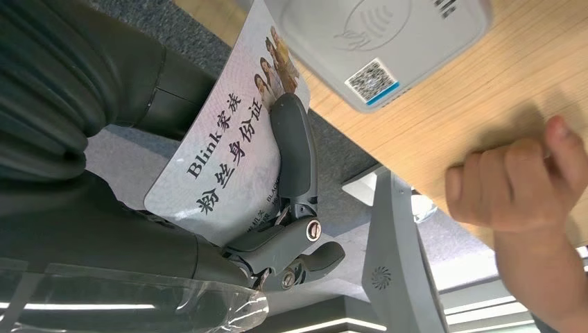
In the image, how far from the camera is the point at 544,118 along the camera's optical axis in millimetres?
247

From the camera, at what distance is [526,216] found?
0.797 ft

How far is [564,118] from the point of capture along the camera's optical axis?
247 millimetres

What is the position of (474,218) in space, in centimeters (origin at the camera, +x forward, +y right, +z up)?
(27.6, 16.9, -4.5)

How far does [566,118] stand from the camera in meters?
0.248

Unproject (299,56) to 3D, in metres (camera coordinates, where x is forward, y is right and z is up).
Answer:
(0.166, 0.004, 0.063)

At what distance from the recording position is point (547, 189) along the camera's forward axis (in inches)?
9.22

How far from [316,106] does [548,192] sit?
0.643 ft

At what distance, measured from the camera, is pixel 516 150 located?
0.238 metres

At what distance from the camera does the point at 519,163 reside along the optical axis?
0.774ft

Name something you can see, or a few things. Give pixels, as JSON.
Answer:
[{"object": "ID card", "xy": [229, 139]}, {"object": "white card reader", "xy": [378, 41]}]

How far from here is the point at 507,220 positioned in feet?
0.826
